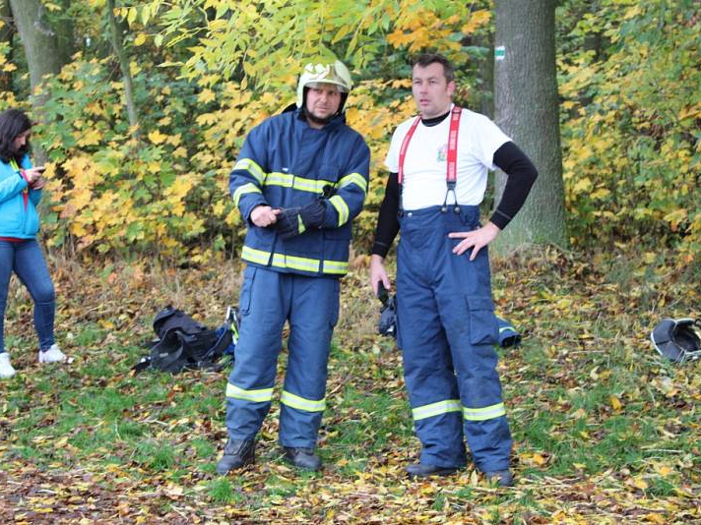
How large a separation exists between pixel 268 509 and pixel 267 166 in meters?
1.78

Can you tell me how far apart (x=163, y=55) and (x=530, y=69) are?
540 cm

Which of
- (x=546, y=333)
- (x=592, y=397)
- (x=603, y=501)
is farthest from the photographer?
(x=546, y=333)

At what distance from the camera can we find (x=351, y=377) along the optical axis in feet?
21.7

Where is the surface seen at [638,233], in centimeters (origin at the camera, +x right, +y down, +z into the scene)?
(315, -32, 987)

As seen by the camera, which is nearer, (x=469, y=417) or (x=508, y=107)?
(x=469, y=417)

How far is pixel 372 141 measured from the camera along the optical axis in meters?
9.13

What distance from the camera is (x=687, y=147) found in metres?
8.95

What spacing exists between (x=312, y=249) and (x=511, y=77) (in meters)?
4.32

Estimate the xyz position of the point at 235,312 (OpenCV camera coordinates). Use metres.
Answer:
(-0.84, 0.36, 6.54)

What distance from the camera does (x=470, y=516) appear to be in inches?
163

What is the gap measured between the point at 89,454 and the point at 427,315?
2206mm

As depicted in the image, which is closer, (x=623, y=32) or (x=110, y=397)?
(x=110, y=397)

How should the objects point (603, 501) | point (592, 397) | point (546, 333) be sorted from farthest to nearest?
1. point (546, 333)
2. point (592, 397)
3. point (603, 501)

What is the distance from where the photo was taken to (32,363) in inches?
285

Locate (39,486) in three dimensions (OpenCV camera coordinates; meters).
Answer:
(-1.63, 1.17, 4.67)

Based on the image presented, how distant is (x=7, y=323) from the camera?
27.1 ft

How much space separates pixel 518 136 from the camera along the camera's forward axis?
8.37 metres

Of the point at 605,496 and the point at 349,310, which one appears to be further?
the point at 349,310

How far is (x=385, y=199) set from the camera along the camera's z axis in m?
4.88

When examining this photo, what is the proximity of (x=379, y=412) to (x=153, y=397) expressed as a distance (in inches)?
64.3

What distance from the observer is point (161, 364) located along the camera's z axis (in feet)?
22.6

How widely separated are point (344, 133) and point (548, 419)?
7.07 feet
